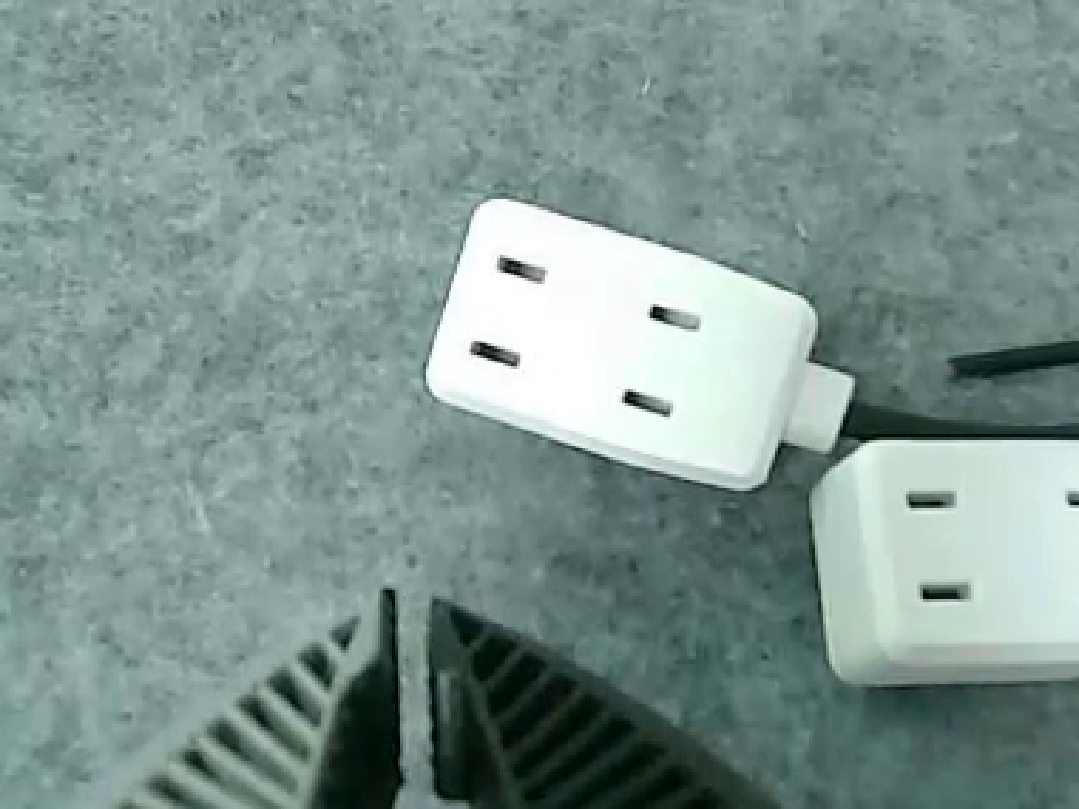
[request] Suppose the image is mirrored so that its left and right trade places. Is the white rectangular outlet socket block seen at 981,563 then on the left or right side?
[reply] left
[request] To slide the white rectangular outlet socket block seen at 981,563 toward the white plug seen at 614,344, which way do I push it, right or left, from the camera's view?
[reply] left
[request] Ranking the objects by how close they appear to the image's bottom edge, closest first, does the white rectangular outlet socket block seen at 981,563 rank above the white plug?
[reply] yes
